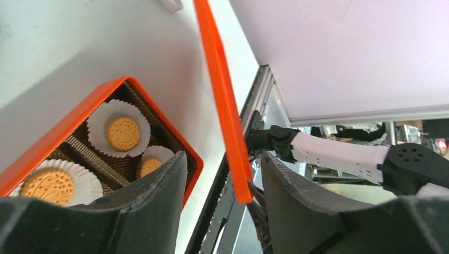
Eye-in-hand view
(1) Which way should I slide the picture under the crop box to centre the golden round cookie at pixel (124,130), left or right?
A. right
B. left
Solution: A
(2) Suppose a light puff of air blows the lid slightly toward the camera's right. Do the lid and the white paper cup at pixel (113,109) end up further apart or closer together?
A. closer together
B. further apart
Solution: B
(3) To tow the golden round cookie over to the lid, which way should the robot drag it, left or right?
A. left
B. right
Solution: B
